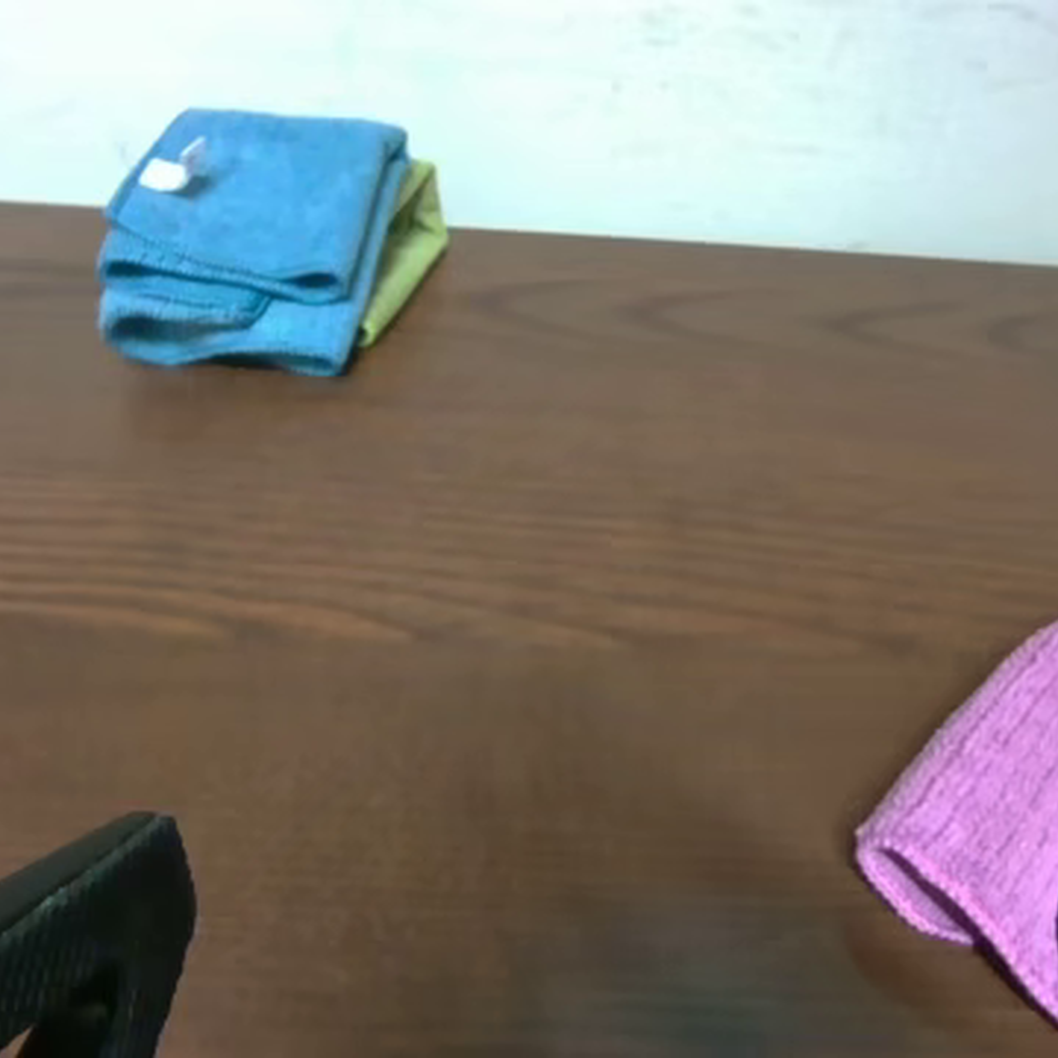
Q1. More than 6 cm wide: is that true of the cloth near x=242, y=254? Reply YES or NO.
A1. YES

